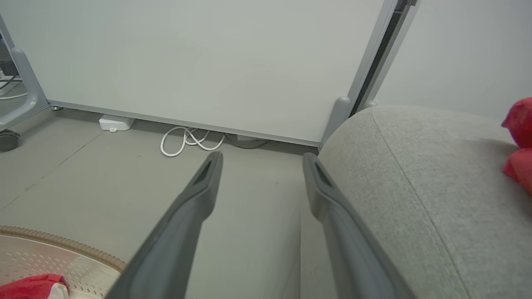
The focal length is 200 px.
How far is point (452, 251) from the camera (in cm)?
11.8
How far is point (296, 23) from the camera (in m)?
0.455
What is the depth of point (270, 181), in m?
0.599
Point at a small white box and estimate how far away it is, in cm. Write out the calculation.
Position in the image: (113, 123)
Edge pixels: (99, 121), (130, 126)
Size in the image = sqrt((130 - 99)**2 + (126 - 121)**2) = 31 px
True size ~ 9.9 cm
Distance from the camera = focal length * true size / size in the image = 200 * 9.9 / 31 = 63.9 cm
